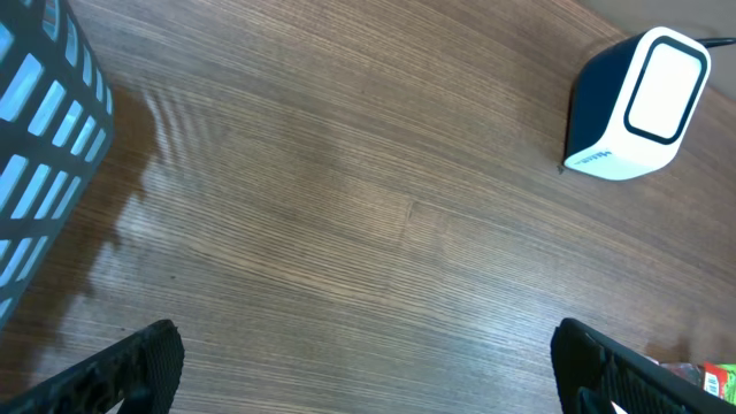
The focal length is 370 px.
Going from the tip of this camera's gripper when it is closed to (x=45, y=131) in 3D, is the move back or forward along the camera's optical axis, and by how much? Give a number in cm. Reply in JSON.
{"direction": "forward", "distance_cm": 8.0}

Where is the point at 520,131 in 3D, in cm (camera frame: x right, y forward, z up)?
(15.2, 37.6, 7.7)

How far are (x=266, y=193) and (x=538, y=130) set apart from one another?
279 mm

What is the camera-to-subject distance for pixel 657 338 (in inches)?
15.99

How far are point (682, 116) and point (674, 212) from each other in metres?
0.142

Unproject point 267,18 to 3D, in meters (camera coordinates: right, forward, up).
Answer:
(-0.085, 0.310, 0.158)

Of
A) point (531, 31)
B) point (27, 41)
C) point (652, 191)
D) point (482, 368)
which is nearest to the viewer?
point (27, 41)

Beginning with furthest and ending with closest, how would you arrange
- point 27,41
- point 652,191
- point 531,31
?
point 652,191 → point 531,31 → point 27,41

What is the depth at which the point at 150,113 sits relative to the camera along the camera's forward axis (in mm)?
276

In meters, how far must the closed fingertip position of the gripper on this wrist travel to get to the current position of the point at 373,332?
0.227

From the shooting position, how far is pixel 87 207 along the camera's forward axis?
25.9 centimetres

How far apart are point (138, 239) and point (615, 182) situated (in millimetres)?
463

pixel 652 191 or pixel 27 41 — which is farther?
pixel 652 191

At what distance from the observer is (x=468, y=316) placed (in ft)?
1.113

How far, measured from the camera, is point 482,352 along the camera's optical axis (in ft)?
1.115

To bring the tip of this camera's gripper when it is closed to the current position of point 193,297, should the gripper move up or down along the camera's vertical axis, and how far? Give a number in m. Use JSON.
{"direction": "down", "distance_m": 0.032}

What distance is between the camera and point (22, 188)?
17.6 cm

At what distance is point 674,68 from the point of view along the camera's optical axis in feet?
1.088

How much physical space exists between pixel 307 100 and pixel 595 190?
1.032 ft

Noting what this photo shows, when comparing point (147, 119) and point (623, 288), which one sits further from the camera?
point (623, 288)

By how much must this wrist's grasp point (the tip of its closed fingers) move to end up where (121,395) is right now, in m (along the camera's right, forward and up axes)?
(-0.048, -0.022, -0.003)

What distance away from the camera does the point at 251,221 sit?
291 mm

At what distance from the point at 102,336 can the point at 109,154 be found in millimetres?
127

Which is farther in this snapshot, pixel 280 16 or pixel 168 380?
pixel 280 16

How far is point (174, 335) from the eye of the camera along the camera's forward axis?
9.4 centimetres

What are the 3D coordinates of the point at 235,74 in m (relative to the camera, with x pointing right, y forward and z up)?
(-0.108, 0.297, 0.107)

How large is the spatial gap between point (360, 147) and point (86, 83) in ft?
0.628
